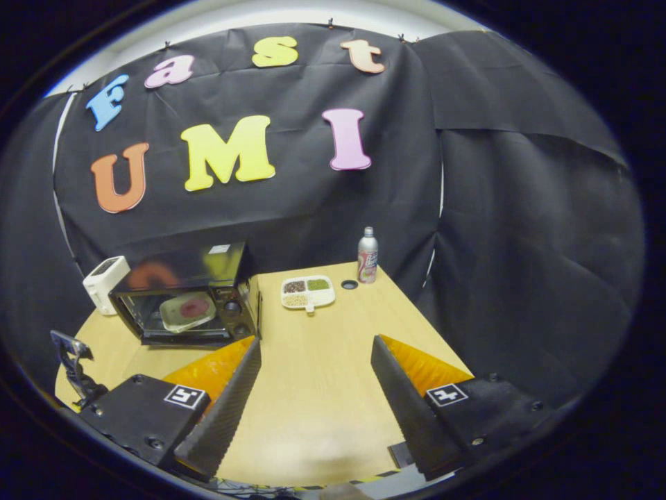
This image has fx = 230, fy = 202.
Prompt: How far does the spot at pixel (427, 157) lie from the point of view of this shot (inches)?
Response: 32.9 in

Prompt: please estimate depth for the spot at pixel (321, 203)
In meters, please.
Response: 0.830 m

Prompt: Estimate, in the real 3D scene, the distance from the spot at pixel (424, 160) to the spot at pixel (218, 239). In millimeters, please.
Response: 937 mm

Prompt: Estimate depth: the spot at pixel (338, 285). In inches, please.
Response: 27.6 in

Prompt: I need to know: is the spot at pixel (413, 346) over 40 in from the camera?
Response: Nope

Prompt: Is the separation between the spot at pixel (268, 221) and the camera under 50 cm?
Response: Nope

